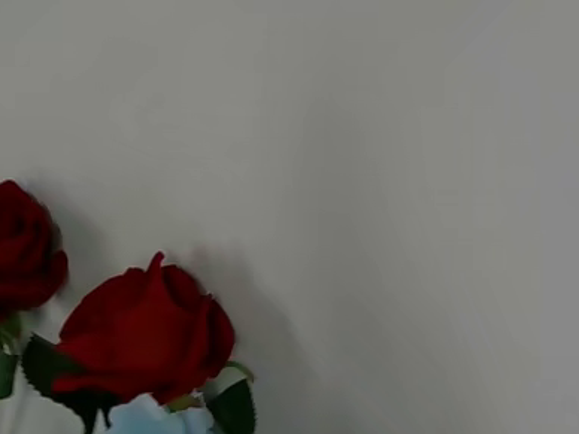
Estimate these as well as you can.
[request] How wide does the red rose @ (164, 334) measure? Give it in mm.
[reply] 89 millimeters
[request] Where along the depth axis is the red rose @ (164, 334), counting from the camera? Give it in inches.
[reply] 11 inches
